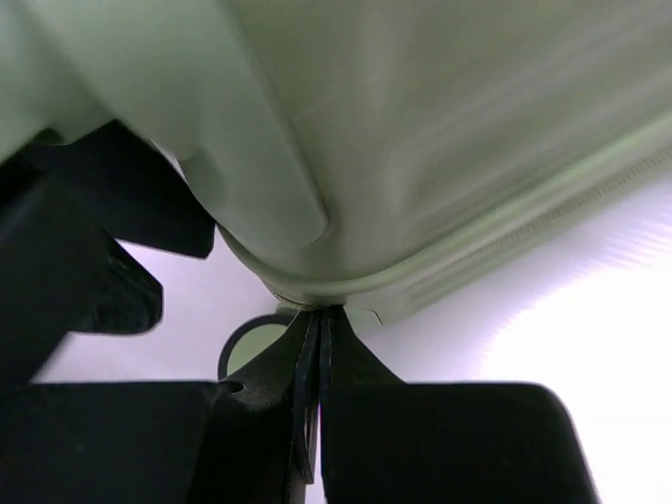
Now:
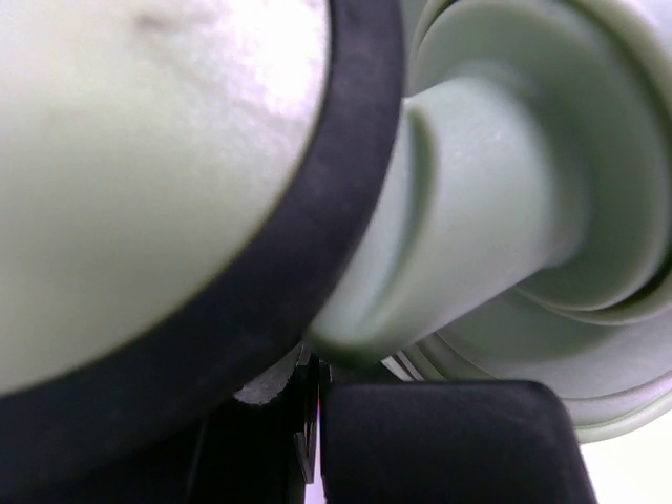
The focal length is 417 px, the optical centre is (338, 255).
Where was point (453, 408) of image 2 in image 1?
on the gripper
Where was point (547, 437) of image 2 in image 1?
on the gripper
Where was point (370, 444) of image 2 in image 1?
on the gripper
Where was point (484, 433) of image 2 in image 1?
on the gripper
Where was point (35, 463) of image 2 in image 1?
on the gripper
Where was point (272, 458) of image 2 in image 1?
on the gripper
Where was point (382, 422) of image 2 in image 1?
on the gripper
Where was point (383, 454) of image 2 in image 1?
on the gripper
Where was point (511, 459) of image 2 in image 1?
on the gripper
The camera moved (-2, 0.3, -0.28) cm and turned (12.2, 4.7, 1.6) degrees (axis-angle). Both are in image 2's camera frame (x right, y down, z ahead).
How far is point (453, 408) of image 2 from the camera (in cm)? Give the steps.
Match in image 1: it moves with the camera, so can't triangulate
Depth by eye ≈ 3.3 cm
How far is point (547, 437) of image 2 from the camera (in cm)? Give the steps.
Match in image 1: it moves with the camera, so can't triangulate
Depth by eye ≈ 3.1 cm
